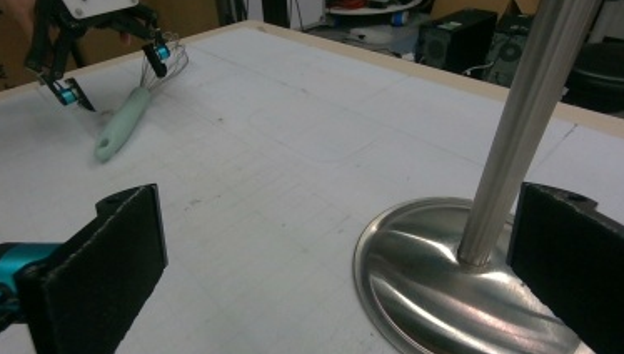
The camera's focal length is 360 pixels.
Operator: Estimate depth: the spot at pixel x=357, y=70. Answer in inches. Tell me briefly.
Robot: 19.9 inches or so.
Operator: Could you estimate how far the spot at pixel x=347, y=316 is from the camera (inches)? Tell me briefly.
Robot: 8.3 inches or so.
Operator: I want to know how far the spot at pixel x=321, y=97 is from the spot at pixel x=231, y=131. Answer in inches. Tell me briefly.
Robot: Roughly 4.8 inches in a straight line.
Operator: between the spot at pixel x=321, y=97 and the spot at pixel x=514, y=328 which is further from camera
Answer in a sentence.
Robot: I'd go with the spot at pixel x=321, y=97.
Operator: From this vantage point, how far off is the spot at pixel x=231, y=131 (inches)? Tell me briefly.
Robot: Maybe 15.5 inches.
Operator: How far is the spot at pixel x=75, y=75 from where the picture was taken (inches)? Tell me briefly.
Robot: Roughly 22.0 inches from the viewpoint.
